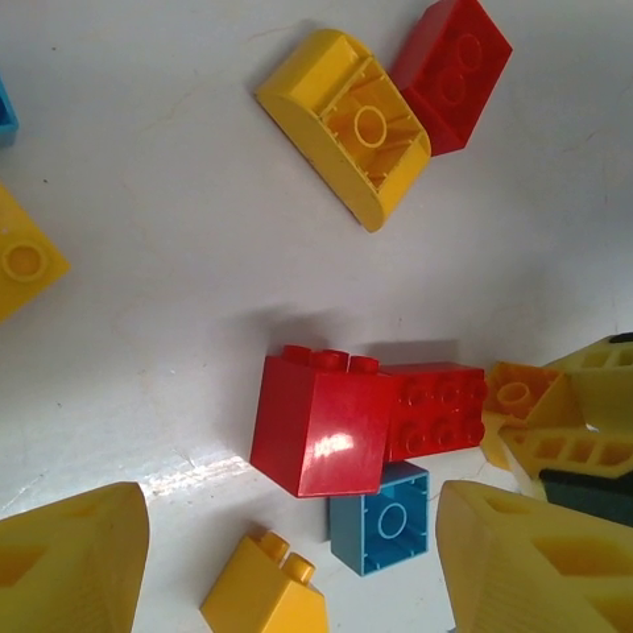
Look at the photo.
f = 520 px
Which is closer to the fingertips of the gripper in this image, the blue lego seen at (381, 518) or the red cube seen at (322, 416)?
the red cube

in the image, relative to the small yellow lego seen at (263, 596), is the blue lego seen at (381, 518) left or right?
right

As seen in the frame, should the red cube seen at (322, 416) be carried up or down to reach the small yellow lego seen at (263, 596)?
down

